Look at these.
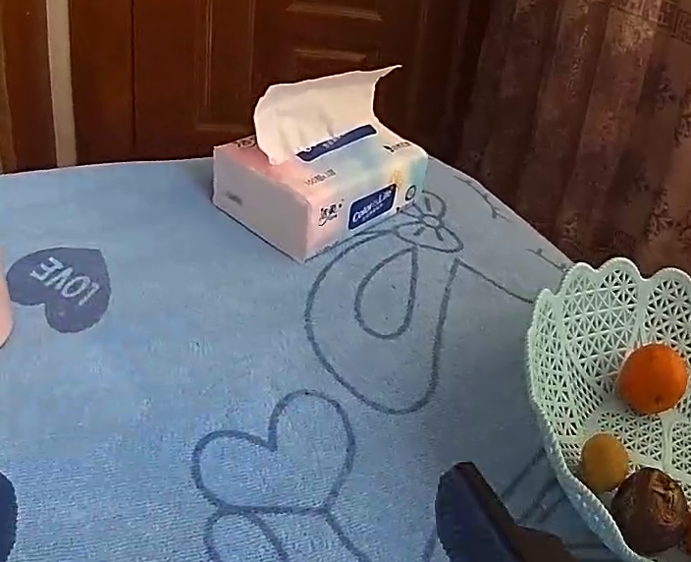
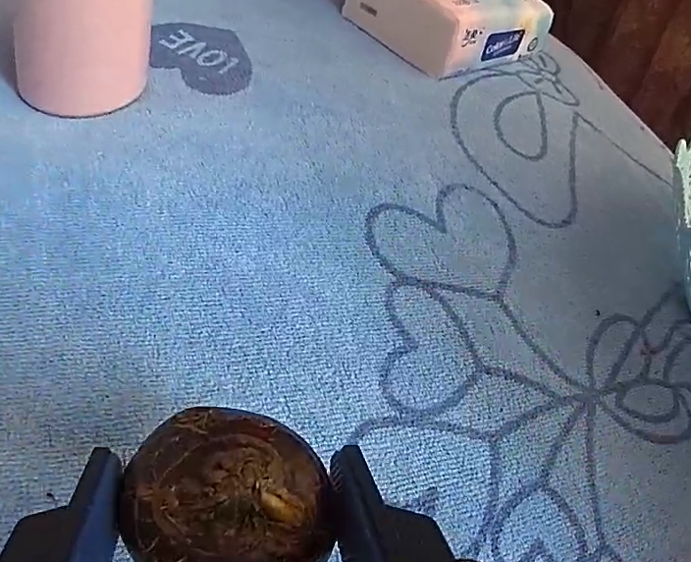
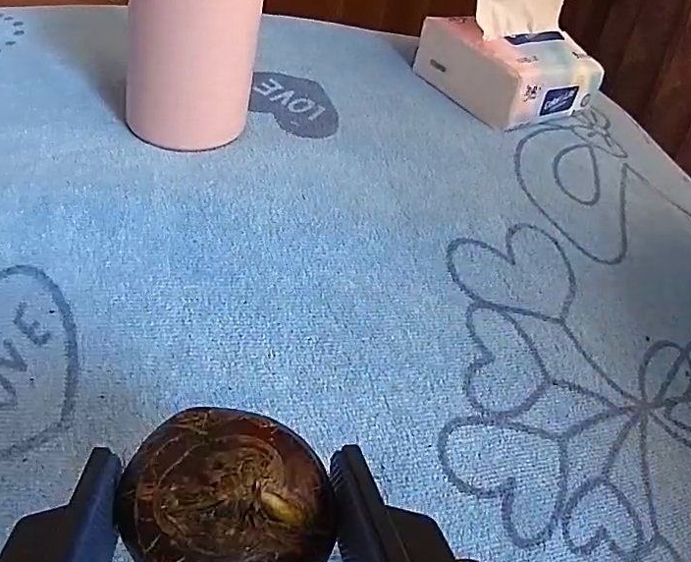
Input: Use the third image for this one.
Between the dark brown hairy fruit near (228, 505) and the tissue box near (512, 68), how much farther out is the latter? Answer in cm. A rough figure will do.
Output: 27 centimetres
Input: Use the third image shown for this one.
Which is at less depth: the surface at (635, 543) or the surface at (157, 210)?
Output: the surface at (635, 543)
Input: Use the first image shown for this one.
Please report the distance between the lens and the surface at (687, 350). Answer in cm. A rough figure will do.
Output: 33 centimetres
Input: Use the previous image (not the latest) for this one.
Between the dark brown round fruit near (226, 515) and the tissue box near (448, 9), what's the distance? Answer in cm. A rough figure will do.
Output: 32 centimetres
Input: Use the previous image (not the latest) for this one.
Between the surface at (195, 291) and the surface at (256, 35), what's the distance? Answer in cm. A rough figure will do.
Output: 20 centimetres
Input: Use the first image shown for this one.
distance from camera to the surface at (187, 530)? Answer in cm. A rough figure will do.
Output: 22 centimetres
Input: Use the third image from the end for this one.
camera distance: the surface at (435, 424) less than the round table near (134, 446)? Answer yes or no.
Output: no
